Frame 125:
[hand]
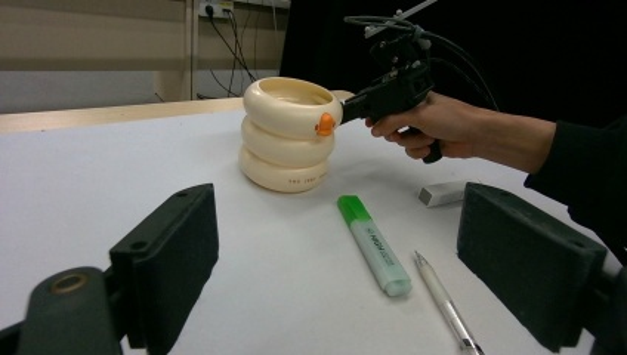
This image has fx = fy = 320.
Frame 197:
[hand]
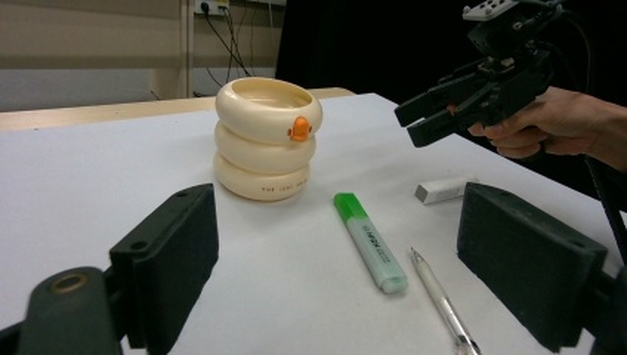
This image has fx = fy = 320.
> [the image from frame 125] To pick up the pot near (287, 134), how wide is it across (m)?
0.096 m
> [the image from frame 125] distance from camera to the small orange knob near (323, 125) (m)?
0.303 m
